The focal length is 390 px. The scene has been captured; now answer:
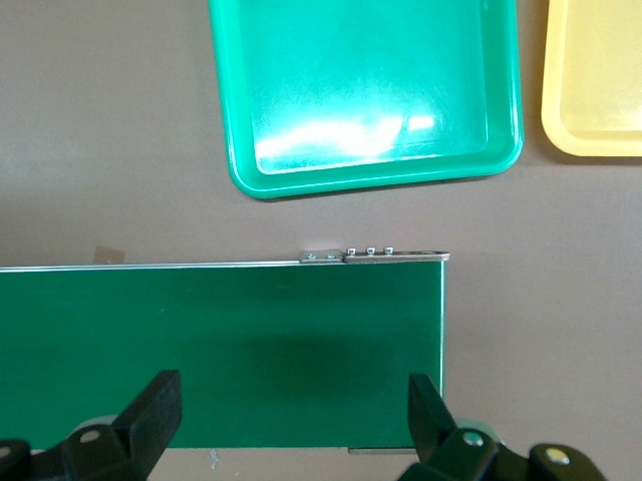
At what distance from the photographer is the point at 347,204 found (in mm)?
359

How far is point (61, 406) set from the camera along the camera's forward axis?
31.1 centimetres

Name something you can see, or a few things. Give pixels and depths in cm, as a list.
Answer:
- yellow tray (549, 111): 31.9 cm
- long dark-green conveyor belt (221, 331): 30.3 cm

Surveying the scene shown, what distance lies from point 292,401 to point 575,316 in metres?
0.273

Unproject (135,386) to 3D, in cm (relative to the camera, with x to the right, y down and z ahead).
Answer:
(-15.0, 11.5, 30.8)

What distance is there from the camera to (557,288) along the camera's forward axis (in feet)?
1.180

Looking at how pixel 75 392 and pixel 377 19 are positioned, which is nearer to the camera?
pixel 75 392

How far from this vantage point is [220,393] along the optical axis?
307 mm

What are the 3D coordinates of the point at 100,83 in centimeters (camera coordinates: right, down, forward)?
(-20.6, -14.7, 35.6)

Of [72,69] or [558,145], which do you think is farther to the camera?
[72,69]

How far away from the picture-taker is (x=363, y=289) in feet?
0.975

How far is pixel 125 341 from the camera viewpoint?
30.5 centimetres

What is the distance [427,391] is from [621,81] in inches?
14.21

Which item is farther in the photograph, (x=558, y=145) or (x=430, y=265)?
(x=558, y=145)

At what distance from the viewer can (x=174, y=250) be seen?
0.369m

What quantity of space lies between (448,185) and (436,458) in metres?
0.291

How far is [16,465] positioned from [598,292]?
0.424 metres

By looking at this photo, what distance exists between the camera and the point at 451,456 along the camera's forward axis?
0.320 feet
